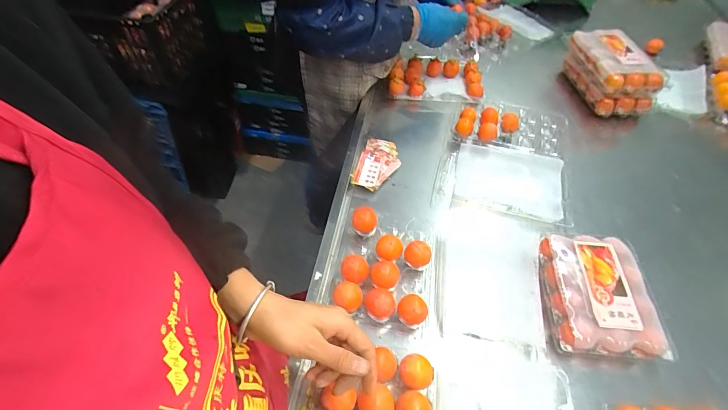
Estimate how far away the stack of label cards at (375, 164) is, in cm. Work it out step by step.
Edges: (391, 141), (367, 189)
Physical size: about 10.8 cm
Size in pixels = sqrt((391 - 367)^2 + (189 - 141)^2) = 54 px
Focal length: about 370 px
Distance = focal length * physical size / size in pixels = 370 * 10.8 / 54 = 74.0 cm
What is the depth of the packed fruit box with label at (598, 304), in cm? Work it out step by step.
Edges: (541, 239), (673, 358)
Physical size: about 26.7 cm
Size in pixels = sqrt((673 - 541)^2 + (358 - 239)^2) = 178 px
Distance = focal length * physical size / size in pixels = 370 * 26.7 / 178 = 55.5 cm
